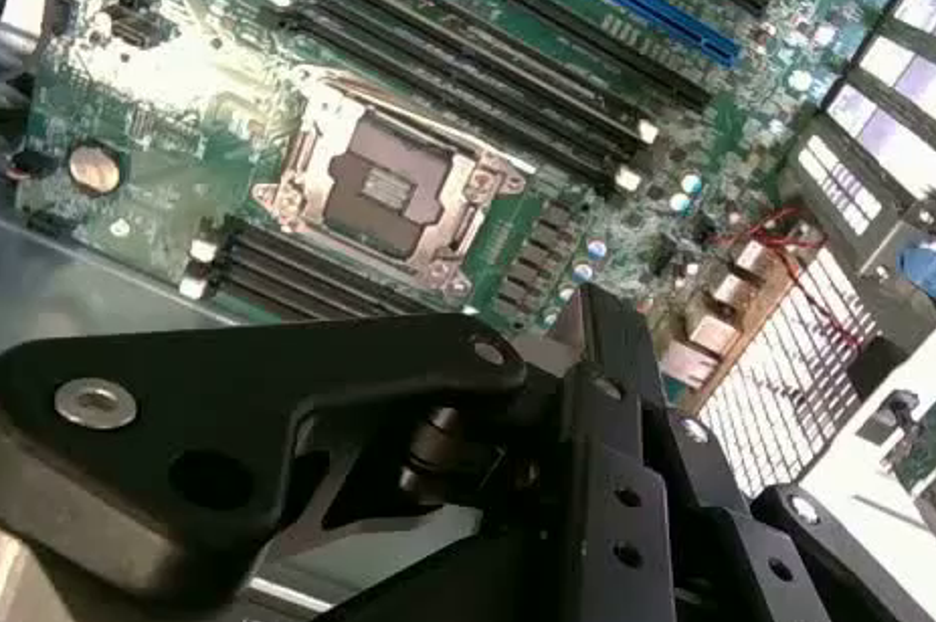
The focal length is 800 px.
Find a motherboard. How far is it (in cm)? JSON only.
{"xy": [480, 93], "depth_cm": 31.8}
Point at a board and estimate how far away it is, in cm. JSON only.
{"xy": [197, 110], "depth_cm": 32.5}
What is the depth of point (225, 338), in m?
0.086
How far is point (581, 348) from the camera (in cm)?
13.6
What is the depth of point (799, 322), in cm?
30.5
